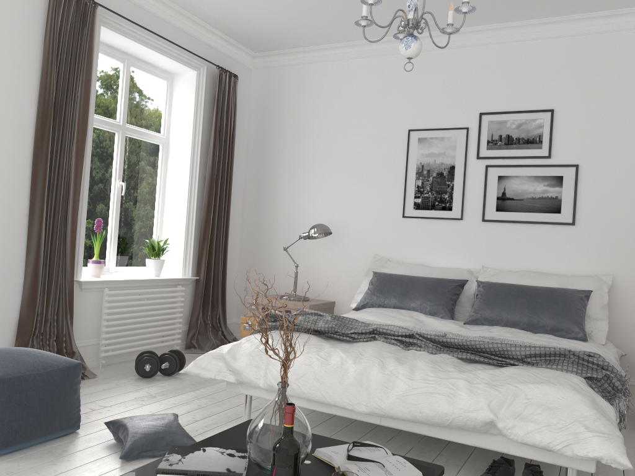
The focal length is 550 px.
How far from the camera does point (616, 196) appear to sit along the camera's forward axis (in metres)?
4.25

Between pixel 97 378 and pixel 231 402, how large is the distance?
3.53ft

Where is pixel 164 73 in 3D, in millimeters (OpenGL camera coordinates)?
(-1444, 1556, -5196)

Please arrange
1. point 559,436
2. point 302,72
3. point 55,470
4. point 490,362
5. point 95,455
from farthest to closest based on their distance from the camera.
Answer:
point 302,72
point 490,362
point 95,455
point 55,470
point 559,436

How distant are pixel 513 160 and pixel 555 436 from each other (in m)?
2.91

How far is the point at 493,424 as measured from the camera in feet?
7.68

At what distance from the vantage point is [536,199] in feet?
14.8

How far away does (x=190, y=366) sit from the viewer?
3.02 m

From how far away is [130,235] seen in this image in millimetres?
4982

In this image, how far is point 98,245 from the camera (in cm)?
441

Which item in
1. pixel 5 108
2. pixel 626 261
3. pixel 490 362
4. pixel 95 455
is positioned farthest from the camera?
pixel 626 261

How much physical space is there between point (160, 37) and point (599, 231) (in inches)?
155

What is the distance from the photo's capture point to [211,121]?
5340 mm

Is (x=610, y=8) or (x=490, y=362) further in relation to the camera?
(x=610, y=8)

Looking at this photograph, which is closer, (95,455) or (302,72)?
(95,455)

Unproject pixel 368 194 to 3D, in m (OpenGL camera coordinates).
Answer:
(0.48, 0.41, -5.21)

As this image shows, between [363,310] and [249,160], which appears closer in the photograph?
[363,310]

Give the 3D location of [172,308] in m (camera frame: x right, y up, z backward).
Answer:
(-1.32, -0.65, -5.00)

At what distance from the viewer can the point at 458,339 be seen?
9.59ft

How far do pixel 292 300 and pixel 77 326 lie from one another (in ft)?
5.72

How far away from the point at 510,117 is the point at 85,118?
3369 millimetres

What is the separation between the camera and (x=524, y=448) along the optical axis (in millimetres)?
2356

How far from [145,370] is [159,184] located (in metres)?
1.95
